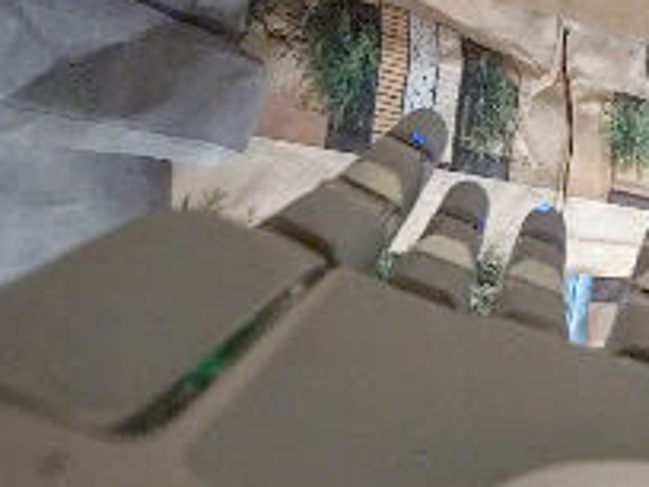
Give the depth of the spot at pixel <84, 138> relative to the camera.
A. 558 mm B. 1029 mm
A. 558 mm
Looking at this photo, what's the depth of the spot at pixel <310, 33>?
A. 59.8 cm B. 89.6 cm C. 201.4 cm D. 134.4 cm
A. 59.8 cm
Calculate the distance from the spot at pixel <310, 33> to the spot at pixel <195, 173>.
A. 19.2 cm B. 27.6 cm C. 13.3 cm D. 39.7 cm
C. 13.3 cm
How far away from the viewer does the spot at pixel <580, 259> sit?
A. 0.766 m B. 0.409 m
A. 0.766 m
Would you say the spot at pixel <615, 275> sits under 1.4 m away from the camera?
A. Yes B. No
A. Yes
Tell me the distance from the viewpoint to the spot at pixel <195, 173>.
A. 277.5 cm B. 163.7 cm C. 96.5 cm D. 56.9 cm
D. 56.9 cm
